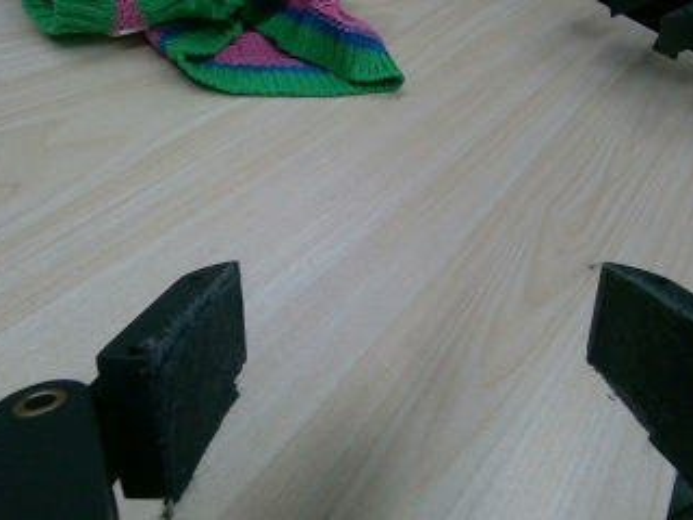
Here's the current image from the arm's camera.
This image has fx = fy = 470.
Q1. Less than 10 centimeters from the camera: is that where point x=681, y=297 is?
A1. yes

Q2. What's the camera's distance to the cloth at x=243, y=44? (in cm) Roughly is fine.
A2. From where the picture was taken, the cloth at x=243, y=44 is about 24 centimeters away.

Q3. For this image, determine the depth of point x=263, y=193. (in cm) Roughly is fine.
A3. The distance from the camera to point x=263, y=193 is 19 centimeters.

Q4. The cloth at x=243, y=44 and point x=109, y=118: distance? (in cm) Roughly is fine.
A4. Point x=109, y=118 lies at a distance from the cloth at x=243, y=44 of about 8 centimeters.

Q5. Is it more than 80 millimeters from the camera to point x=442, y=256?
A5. yes

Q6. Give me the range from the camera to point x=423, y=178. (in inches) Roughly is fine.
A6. The distance between the lens and point x=423, y=178 is 8 inches.

